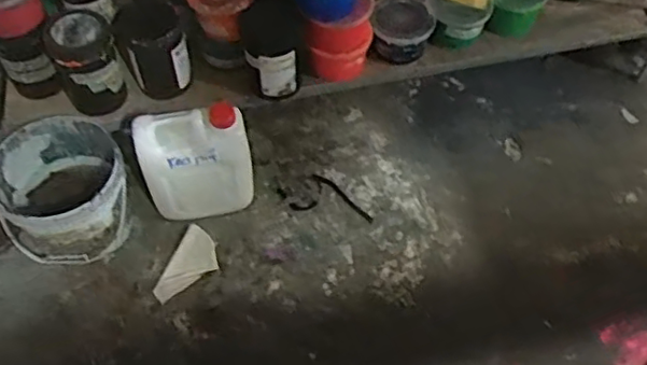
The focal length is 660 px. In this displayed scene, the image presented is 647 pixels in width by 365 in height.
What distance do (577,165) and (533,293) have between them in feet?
1.025

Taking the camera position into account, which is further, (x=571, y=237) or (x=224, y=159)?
(x=571, y=237)

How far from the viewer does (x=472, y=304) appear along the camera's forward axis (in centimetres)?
121.5

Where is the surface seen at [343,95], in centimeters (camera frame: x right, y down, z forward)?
(4.4, -18.9, 142.6)

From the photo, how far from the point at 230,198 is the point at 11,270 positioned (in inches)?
17.85

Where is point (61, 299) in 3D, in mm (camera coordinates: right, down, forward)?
(-470, 211, 1185)

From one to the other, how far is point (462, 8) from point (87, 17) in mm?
687

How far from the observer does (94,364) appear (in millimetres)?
1144

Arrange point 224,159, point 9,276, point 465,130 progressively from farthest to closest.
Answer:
point 465,130, point 9,276, point 224,159

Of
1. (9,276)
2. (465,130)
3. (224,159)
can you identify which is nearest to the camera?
(224,159)

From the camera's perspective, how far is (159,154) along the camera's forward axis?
1109mm

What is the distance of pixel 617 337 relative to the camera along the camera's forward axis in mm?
1168

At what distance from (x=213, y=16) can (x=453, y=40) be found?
1.527ft

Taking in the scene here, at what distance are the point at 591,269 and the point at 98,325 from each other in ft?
2.981

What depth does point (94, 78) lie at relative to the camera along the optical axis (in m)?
1.138

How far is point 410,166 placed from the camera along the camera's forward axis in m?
1.357

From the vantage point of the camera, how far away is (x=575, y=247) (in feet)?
4.153

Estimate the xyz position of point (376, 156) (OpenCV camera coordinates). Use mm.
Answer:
(109, -53, 1364)

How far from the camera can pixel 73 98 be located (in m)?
1.156

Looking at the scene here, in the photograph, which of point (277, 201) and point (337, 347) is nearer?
point (337, 347)

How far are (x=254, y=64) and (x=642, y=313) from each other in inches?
32.13

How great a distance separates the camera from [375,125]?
140.8cm

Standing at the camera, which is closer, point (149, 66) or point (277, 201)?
point (149, 66)
